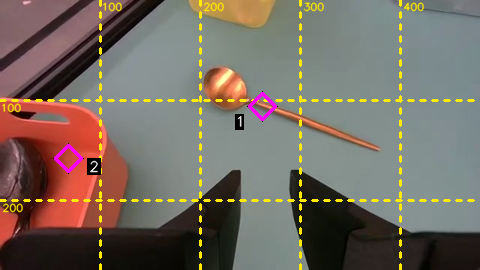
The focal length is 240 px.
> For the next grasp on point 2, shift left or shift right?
left
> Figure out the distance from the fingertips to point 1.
17.7 cm
